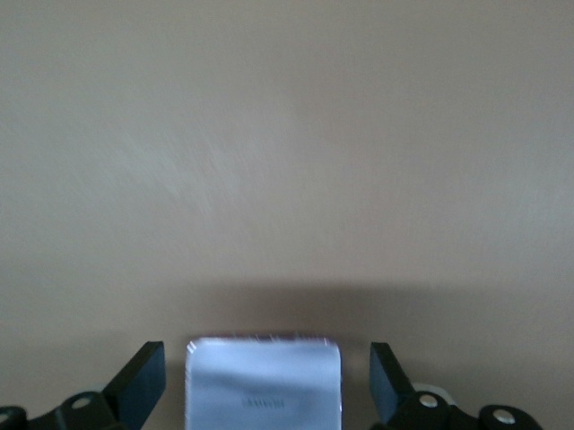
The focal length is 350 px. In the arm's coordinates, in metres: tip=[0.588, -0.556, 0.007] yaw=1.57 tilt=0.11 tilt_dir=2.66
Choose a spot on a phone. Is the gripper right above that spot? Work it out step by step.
Phone: pixel (264, 395)
Going straight down, the gripper lands at: (268, 350)
Error right in the image ≈ -0.003 m
Error up in the image ≈ -0.018 m
Image right, in the arm's axes = (cos(yaw), sin(yaw)) = (cos(1.57), sin(1.57)) = (0.001, 1.000)
Image up, in the arm's axes = (-sin(yaw), cos(yaw)) = (-1.000, 0.001)
Move = error right × image right + error up × image up = -0.003 × (0.001, 1.000) + (-0.018) × (-1.000, 0.001) = (0.018, -0.003) m
New position = tip + move = (0.588, -0.556) + (0.018, -0.003) = (0.606, -0.559) m
Length of the move = √(0.018² + (-0.003)²) = 0.018 m
Lined up (within 0.02 m)? 0.018 < 0.02, so yes
